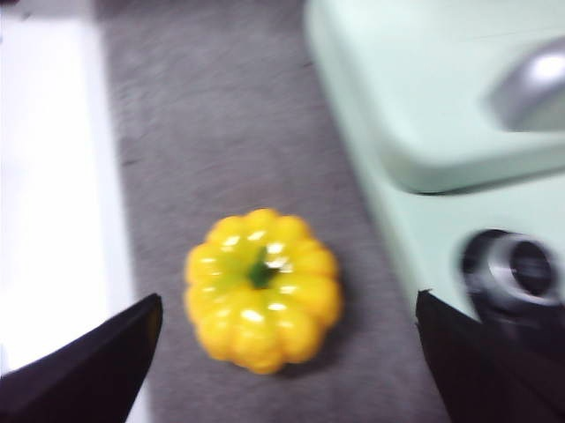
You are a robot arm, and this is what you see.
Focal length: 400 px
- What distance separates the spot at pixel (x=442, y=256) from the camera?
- 7.8 inches, roughly.
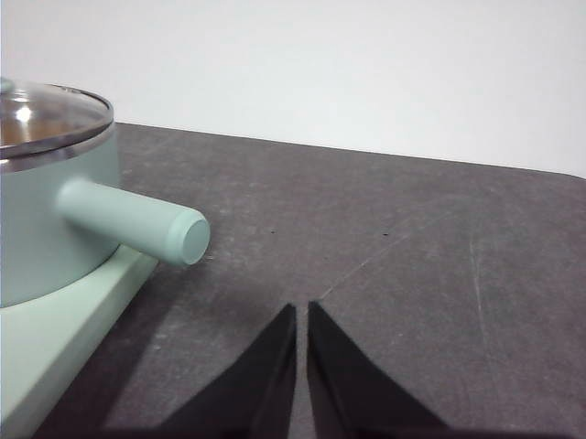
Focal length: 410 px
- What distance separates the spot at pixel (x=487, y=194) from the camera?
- 23.8 inches, roughly.
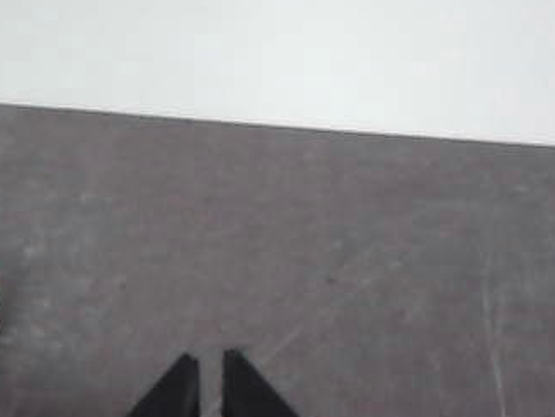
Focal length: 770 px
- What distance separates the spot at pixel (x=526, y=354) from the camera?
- 17.0 inches, roughly.
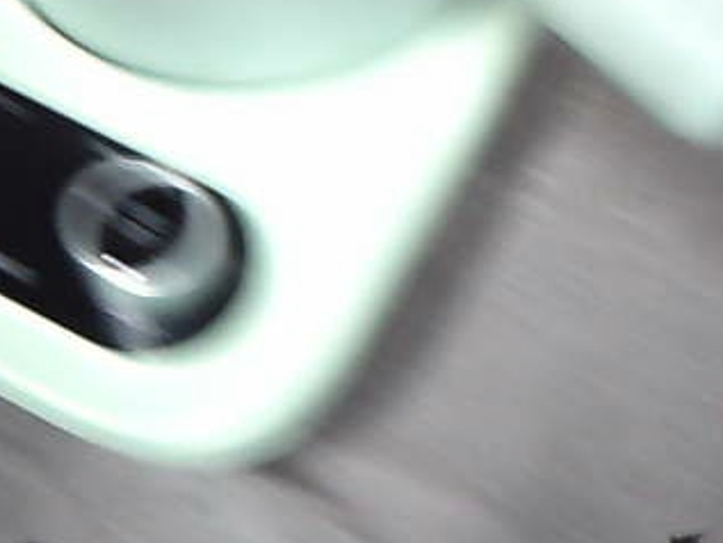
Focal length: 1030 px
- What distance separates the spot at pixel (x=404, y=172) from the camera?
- 10.7 inches, roughly.
